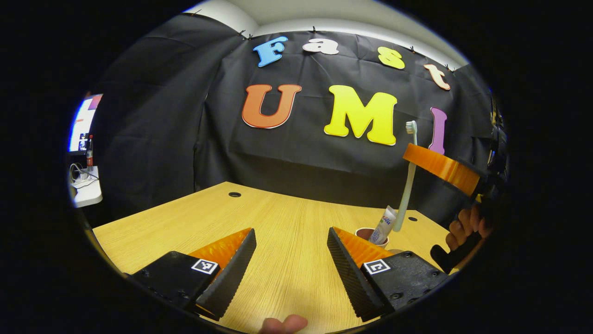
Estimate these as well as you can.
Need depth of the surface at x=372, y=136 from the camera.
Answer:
0.604 metres.
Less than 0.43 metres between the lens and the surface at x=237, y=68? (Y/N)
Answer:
N.
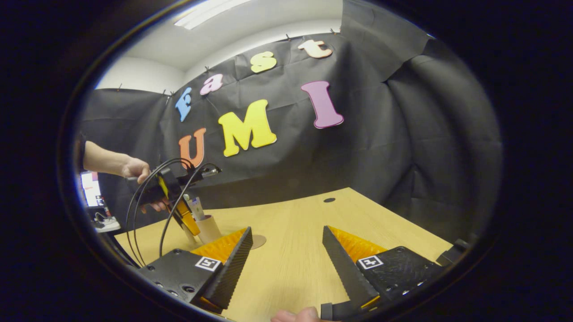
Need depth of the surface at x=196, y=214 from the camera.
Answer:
0.350 metres.
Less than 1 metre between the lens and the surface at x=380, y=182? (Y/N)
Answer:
Y.
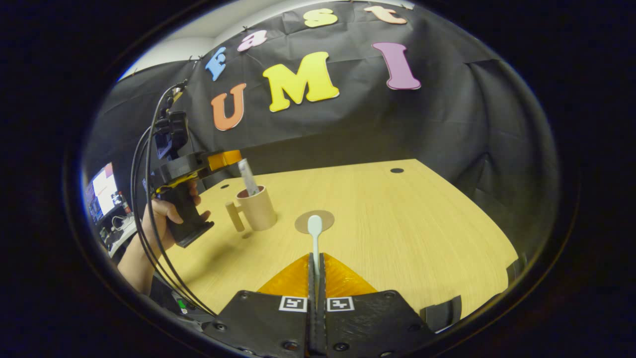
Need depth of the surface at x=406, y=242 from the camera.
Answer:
0.231 metres.
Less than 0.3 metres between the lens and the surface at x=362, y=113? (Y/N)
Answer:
N.
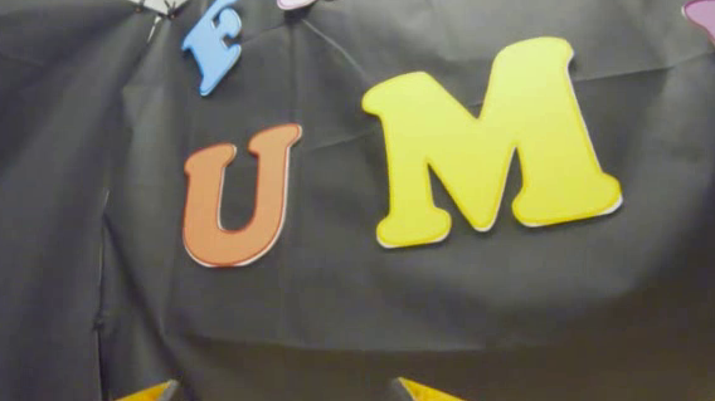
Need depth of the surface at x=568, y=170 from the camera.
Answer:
0.520 metres.
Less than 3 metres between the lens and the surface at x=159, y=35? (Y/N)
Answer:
Y.
